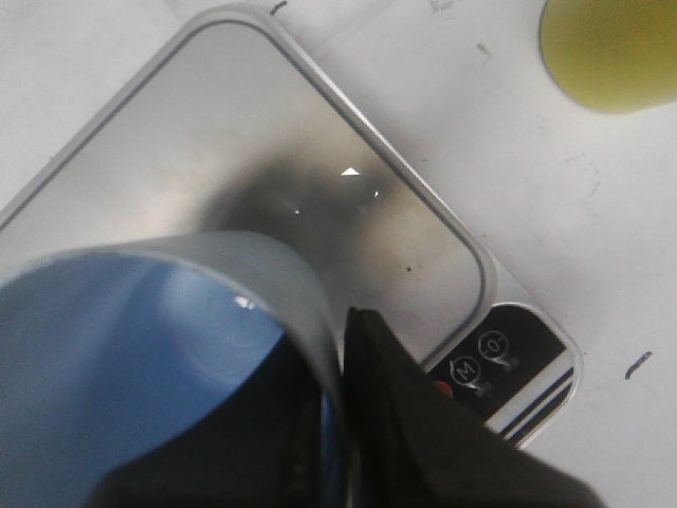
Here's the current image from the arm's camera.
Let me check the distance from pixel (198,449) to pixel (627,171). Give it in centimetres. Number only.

21.0

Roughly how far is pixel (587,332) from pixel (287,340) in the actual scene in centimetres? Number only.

16.2

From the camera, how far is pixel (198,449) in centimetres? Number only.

6.6

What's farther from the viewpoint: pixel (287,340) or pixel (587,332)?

pixel (587,332)

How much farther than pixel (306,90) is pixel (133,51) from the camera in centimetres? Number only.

3.3

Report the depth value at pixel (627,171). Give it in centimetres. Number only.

21.6

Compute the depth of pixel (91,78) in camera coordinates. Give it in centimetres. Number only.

21.2

